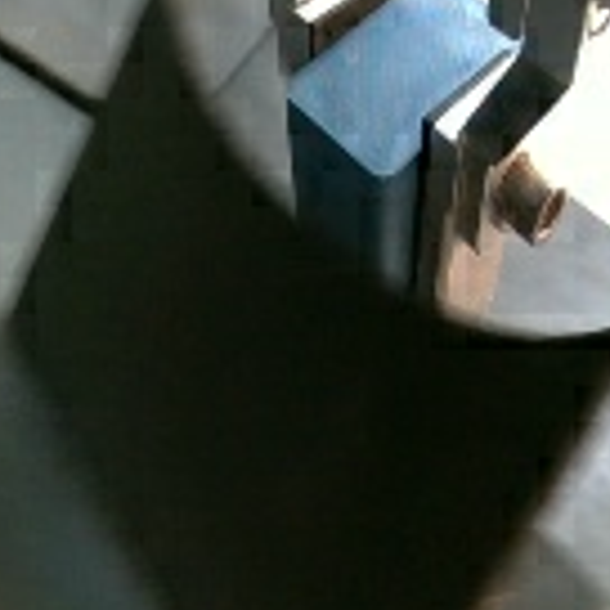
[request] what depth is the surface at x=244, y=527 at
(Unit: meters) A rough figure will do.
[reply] Maybe 0.12 meters.
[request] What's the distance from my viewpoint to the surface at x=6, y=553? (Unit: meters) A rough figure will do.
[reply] Roughly 0.11 meters.
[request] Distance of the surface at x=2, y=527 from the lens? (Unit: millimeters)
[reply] Roughly 112 millimeters.
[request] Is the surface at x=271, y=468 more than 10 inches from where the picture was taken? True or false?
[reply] false
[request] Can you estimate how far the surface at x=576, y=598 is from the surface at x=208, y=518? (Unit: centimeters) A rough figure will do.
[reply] About 11 centimeters apart.
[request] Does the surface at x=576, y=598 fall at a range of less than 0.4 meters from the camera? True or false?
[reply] true
